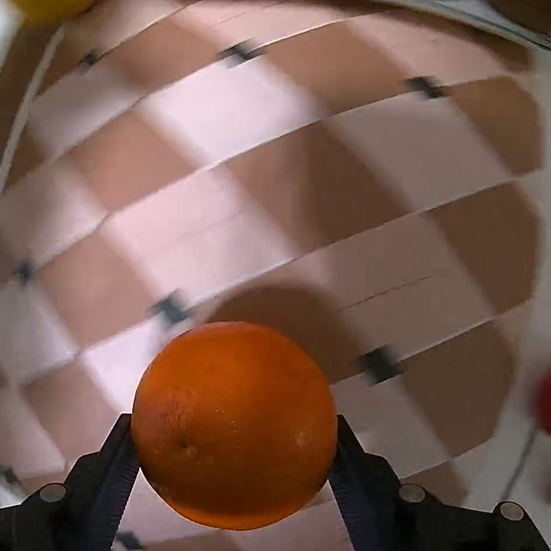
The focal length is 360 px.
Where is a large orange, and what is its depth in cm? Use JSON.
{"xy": [234, 420], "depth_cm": 8.8}
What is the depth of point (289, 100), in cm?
13.9
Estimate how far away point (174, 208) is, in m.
0.15
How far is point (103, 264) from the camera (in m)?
0.17
